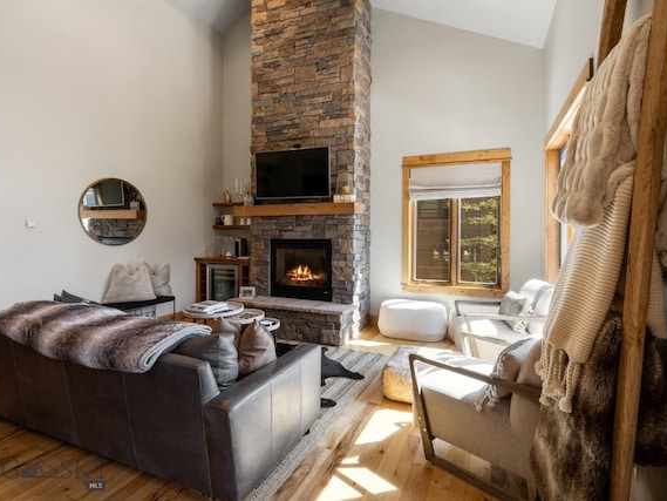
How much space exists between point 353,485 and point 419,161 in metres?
3.80

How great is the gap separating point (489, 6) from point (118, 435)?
15.7 feet

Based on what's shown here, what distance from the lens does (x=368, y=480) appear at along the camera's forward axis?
6.01 ft

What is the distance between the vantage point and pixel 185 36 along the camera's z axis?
17.4 feet

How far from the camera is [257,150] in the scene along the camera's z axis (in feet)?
16.1

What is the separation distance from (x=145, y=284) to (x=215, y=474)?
141 inches

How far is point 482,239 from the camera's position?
176 inches

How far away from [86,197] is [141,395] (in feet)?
11.2

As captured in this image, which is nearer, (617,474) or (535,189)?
(617,474)

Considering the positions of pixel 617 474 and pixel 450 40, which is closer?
pixel 617 474

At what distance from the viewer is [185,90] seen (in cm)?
534

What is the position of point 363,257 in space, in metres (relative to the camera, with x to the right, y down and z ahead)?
(0.41, 0.09, 4.69)

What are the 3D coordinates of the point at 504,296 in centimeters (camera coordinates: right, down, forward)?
(190, 51, 391)

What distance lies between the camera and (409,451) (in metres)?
2.07

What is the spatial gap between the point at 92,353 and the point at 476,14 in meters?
4.69

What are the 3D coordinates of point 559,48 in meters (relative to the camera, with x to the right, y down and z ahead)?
(1.95, -1.74, 3.03)

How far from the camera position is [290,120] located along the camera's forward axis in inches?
185

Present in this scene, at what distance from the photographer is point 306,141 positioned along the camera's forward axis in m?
4.60

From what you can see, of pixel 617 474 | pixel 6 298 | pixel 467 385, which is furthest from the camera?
pixel 6 298

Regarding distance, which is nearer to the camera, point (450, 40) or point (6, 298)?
point (6, 298)

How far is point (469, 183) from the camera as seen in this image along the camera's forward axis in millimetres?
4407

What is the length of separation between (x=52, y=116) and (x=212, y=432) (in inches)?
158

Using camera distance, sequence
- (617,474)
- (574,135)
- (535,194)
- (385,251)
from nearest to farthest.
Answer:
(617,474) → (574,135) → (535,194) → (385,251)
